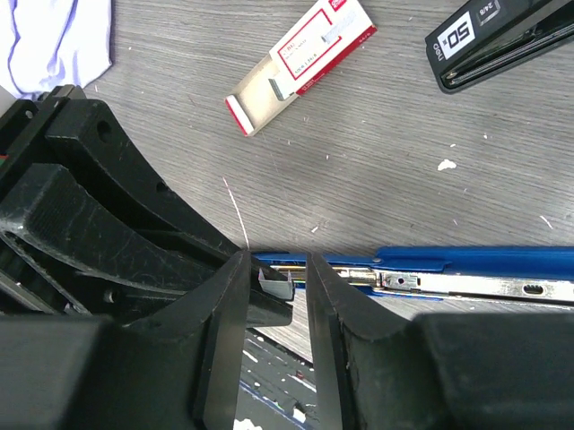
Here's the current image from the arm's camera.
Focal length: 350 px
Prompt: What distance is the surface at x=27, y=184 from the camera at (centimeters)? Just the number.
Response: 9.6

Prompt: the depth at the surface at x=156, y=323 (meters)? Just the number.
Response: 0.075

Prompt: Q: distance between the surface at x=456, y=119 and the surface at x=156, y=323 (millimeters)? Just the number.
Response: 215

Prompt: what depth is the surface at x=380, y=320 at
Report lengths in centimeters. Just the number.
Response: 7.7

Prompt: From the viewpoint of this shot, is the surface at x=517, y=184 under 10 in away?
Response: Yes

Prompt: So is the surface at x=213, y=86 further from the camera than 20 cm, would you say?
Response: Yes

